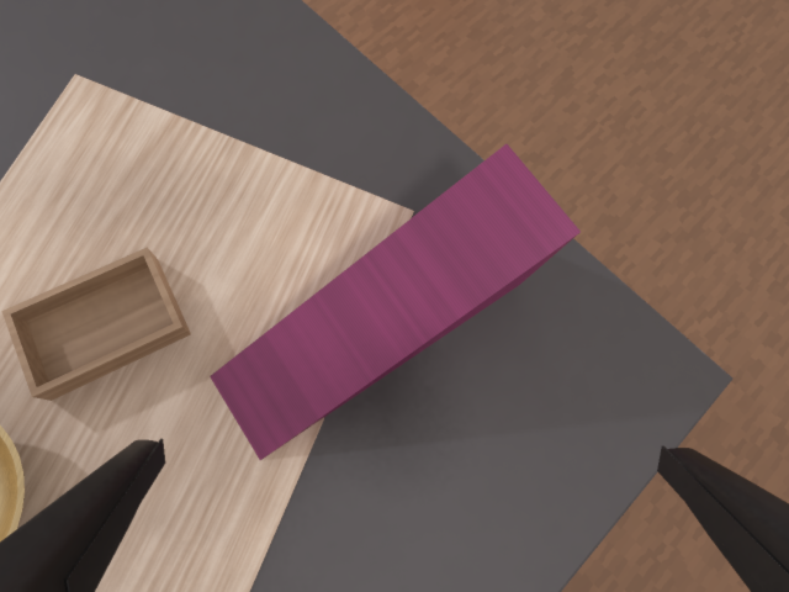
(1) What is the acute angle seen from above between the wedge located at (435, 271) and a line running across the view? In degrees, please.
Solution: 35
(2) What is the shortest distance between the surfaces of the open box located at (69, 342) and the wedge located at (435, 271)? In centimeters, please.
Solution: 2.6
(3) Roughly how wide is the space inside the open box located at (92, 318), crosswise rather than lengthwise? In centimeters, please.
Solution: 4.2
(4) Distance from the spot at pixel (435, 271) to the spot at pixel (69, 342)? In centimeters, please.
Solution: 19.8
